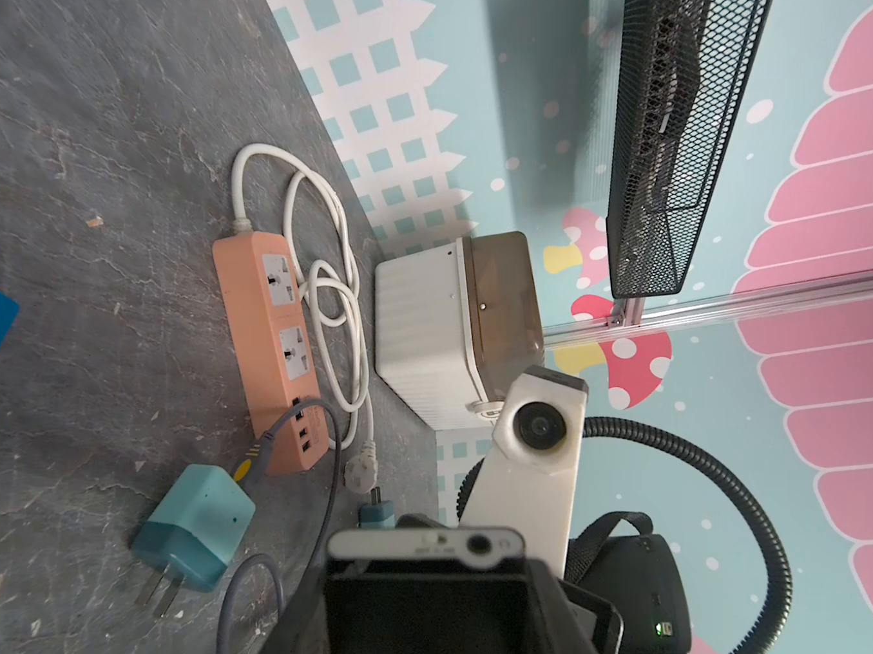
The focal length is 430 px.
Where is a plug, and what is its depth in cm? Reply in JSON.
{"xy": [188, 540], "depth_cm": 20.0}
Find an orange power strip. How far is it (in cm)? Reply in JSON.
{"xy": [252, 255], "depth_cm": 27.9}
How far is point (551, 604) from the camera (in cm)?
8.0
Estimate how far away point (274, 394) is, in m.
0.291
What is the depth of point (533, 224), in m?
0.718
